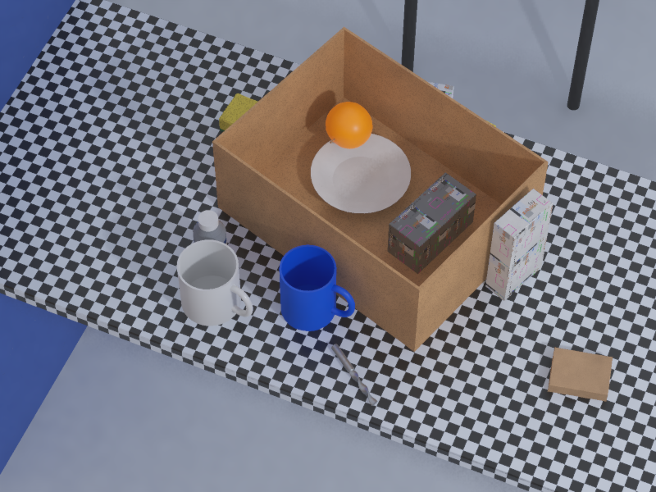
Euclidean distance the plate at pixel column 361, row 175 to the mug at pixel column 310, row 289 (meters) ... 0.23
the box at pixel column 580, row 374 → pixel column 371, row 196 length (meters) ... 0.45
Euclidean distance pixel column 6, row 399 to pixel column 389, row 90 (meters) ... 1.04
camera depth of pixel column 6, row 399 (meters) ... 3.36
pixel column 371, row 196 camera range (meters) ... 2.80
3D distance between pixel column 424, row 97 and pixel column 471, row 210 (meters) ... 0.19
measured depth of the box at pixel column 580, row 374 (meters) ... 2.61
